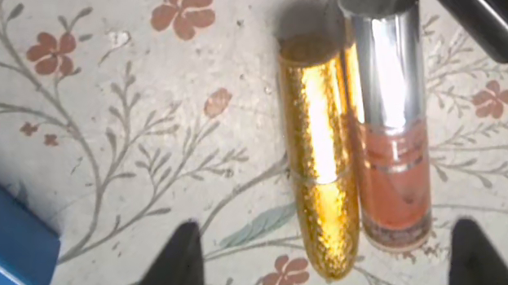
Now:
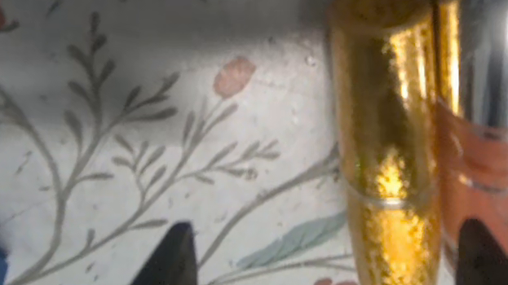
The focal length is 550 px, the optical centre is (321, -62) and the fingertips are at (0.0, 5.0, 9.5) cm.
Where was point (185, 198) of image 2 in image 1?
[183, 191]
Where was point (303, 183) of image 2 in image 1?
[265, 180]
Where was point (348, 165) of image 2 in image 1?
[293, 161]
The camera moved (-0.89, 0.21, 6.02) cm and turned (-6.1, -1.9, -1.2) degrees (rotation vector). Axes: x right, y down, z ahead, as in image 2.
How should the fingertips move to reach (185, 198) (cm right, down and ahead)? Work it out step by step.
Same point in image 1: (183, 191)
Lens distortion: small
Without the rotation = (183, 191) rotated by (6.1, 1.9, 1.2) degrees = (203, 119)
Shift in y = 119 - 198 = -79 px
Pixels from centre = 119 - (-62) = 181 px
Depth = (focal length × move down - pixels from centre × move ahead) / shift = (550 × 0.21 - 181 × 6.02) / (-79) = (115.5 - 1089.62) / (-79) = -974.12 / (-79) = 12.3 cm
Right of the camera ≈ -3.1 cm
Down from the camera ≈ 5.4 cm
Offset = (right, down, depth) - fingertips = (-3.1, 5.4, 12.3) - (0.0, 5.0, 9.5) = (-3.1, 0.4, 2.8) cm
Would closing now pinch that exact spot? no
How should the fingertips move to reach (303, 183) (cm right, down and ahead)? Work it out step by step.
Same point in image 1: (265, 180)
Lens distortion: small
Without the rotation = (265, 180) rotated by (6.1, 1.9, 1.2) degrees = (281, 111)
Shift in y = 111 - 183 = -72 px
Pixels from centre = 111 - (-62) = 173 px
Depth = (focal length × move down - pixels from centre × move ahead) / shift = (550 × 0.21 - 173 × 6.02) / (-72) = (115.5 - 1041.46) / (-72) = -925.96 / (-72) = 12.9 cm
Right of the camera ≈ -0.4 cm
Down from the camera ≈ 5.3 cm
Offset = (right, down, depth) - fingertips = (-0.4, 5.3, 12.9) - (0.0, 5.0, 9.5) = (-0.4, 0.3, 3.4) cm
Would closing now pinch that exact spot? no
